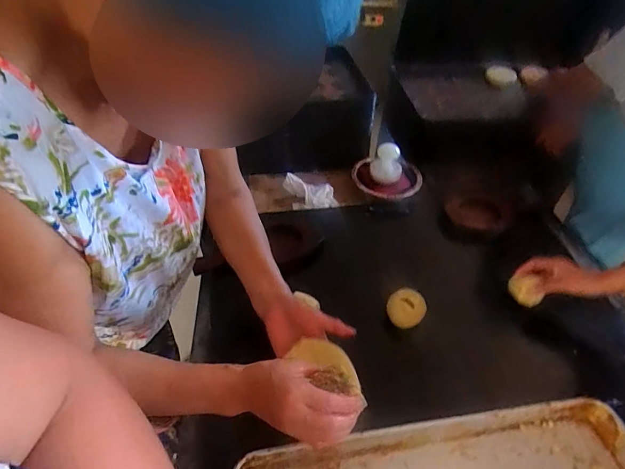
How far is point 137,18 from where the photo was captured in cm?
30.8

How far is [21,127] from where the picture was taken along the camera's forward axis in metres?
0.303

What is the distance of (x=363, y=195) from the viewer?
1.094 meters

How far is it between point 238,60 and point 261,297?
13.53 inches

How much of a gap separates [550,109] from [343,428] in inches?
39.78

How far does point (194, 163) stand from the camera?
0.552 metres

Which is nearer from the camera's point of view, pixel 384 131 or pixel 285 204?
pixel 285 204

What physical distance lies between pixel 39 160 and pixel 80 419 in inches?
8.02

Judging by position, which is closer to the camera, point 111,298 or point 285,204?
point 111,298

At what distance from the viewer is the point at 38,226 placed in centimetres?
32.3

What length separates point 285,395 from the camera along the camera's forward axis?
1.354ft

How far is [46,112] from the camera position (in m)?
0.327

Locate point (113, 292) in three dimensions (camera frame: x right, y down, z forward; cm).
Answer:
(-23.2, 6.7, 44.6)

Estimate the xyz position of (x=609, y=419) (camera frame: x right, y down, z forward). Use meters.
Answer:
(0.475, 0.295, 0.611)

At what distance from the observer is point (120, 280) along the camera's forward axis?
0.447 meters

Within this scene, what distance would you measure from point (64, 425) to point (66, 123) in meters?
0.251

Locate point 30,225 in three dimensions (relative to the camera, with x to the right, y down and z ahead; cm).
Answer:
(-23.6, -0.7, 32.0)

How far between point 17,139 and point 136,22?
132 mm

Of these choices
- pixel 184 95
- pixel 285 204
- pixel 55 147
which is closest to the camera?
pixel 55 147

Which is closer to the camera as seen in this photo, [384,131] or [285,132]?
[285,132]

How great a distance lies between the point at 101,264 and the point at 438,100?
1.186 m

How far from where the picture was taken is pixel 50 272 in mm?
355

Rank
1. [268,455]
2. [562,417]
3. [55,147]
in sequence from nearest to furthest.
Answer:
[55,147] → [268,455] → [562,417]
